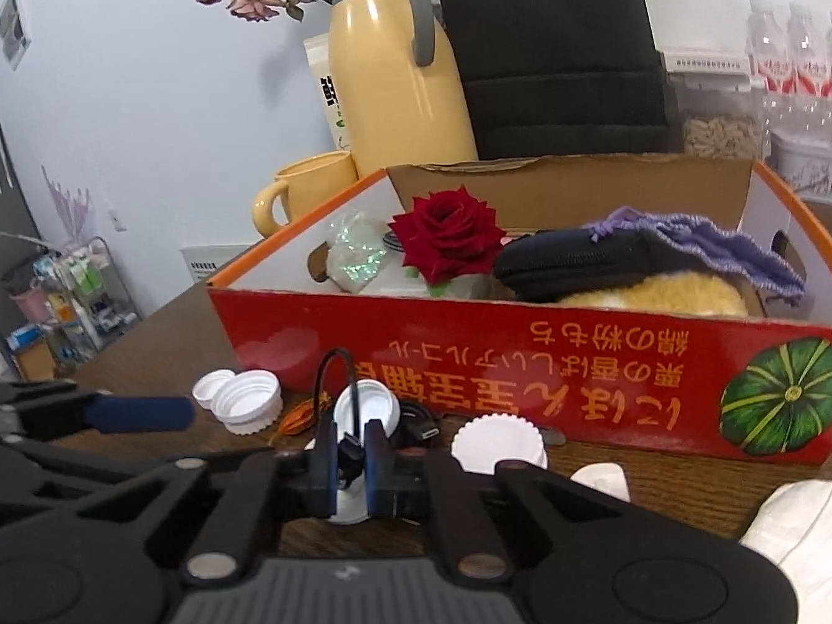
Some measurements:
Prompt: Does the red cardboard box seen at [634, 396] have to move farther from or closer to the camera to get to the red rose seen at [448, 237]?
Response: farther

Prompt: Horizontally in the photo, is the path from the red rose to the red cardboard box seen at [634, 396] to the right or to the left?
Response: right

Prompt: Does the red rose span less than 1 inch in width?
Response: no

Prompt: To put the red rose at the red cardboard box seen at [634, 396], which way in the frame must it move? Answer with up or down.
Response: down

